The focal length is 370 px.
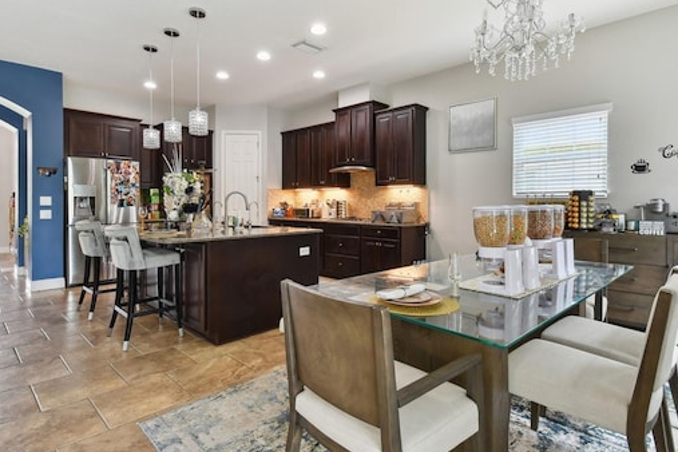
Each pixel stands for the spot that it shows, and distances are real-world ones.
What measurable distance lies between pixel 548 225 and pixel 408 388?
4.66 feet

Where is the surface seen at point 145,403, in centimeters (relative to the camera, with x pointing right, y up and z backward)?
(-118, -107, -228)

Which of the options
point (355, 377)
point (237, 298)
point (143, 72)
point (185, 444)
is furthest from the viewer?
point (143, 72)

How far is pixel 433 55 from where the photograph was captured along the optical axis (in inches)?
173

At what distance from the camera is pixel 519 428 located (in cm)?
205

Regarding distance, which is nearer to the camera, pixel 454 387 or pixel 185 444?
pixel 454 387

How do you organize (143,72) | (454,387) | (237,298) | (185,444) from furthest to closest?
1. (143,72)
2. (237,298)
3. (185,444)
4. (454,387)

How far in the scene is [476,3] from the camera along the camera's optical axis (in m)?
3.17

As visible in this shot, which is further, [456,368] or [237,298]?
[237,298]

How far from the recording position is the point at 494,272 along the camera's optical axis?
2.18 meters

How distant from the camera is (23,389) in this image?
2.40m

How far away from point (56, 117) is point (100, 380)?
422cm

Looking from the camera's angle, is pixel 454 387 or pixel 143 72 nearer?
pixel 454 387

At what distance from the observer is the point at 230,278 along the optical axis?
10.6 feet

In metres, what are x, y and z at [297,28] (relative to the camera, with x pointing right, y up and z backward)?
(-0.43, 2.01, -3.64)

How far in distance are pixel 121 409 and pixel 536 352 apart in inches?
89.4

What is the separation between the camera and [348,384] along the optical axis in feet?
3.89

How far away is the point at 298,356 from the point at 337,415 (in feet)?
0.77

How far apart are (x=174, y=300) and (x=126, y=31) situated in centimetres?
278

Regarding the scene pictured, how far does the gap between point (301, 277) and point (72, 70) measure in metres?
4.23

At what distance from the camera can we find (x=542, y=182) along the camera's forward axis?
4.15 meters

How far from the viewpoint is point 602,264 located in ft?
8.37

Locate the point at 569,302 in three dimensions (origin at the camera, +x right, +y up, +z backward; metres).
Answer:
(0.97, -0.32, -1.61)
